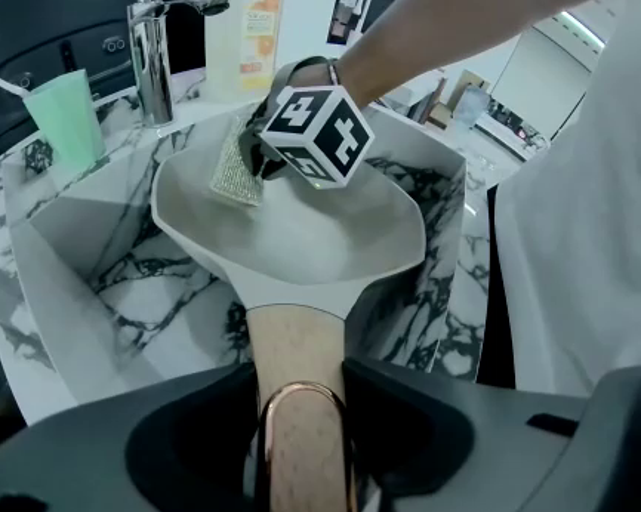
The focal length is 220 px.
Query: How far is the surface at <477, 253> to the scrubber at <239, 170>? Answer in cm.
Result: Roughly 30.7 centimeters in a straight line.
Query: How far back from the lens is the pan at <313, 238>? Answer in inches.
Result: I'd estimate 13.1 inches.
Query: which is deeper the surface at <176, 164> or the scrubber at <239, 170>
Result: My answer is the scrubber at <239, 170>.
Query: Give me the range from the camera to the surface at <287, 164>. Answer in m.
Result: 0.292 meters or so.
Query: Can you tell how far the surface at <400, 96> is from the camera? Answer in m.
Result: I'd say 0.599 meters.
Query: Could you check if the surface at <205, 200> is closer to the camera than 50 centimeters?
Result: yes
